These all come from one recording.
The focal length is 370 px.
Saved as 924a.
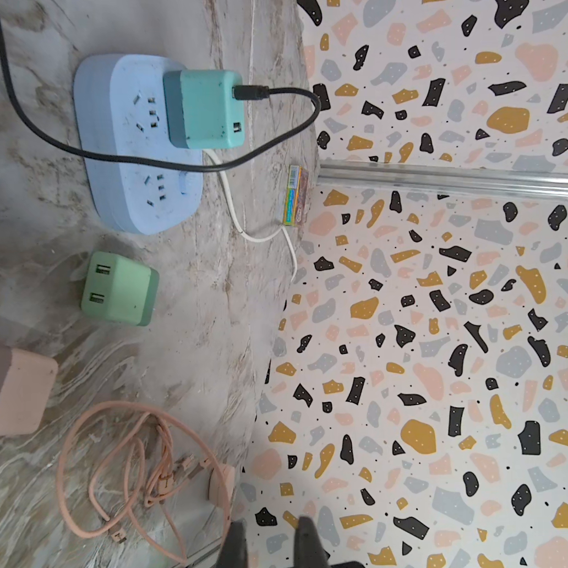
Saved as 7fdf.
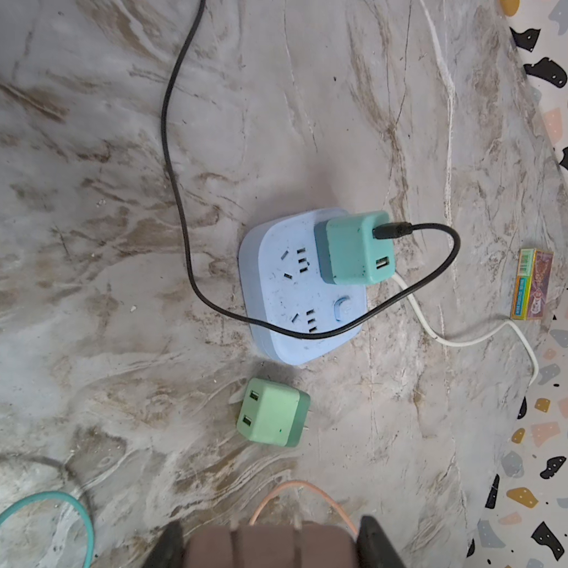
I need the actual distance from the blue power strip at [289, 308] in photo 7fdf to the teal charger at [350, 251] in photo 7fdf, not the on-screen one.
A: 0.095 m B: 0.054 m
B
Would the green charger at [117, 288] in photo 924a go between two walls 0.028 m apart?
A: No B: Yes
A
